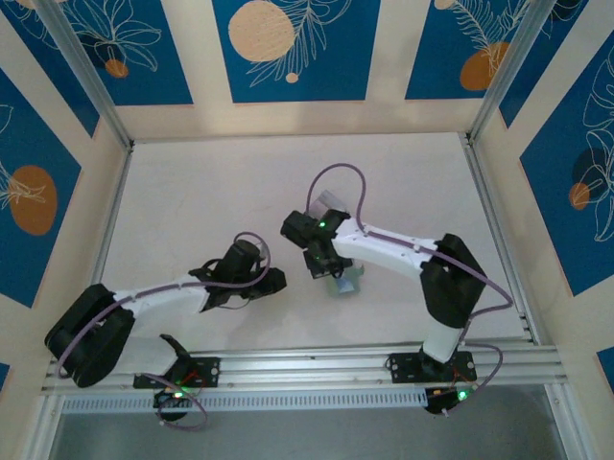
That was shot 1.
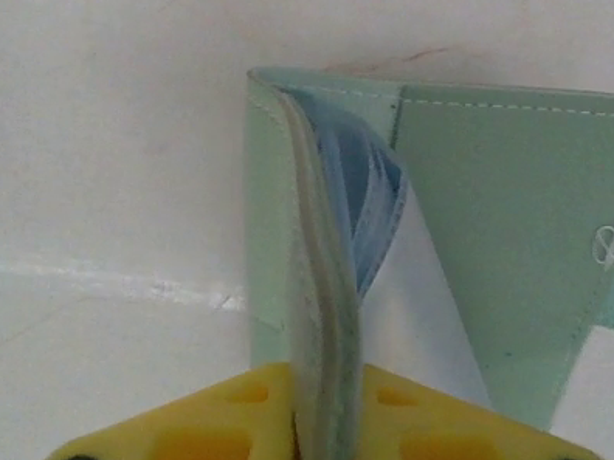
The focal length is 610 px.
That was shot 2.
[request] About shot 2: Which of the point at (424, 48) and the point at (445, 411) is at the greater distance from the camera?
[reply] the point at (424, 48)
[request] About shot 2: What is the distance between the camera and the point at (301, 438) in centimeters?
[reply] about 7.4 centimeters
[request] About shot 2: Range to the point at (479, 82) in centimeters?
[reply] about 15.8 centimeters
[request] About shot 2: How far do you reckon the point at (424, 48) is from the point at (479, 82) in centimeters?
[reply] about 1.8 centimeters
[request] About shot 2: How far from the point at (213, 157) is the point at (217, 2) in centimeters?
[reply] about 3.9 centimeters
